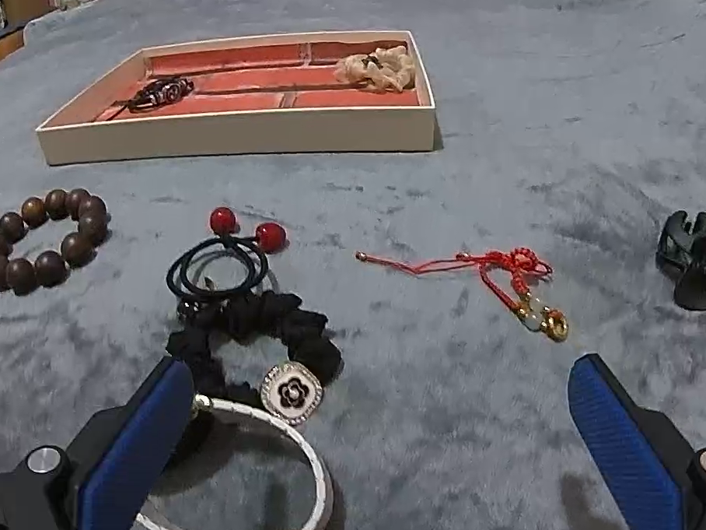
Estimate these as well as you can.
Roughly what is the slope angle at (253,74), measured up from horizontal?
Around 2°
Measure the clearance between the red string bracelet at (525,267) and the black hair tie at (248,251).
Around 45 mm
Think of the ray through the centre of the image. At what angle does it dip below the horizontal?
Around 41°
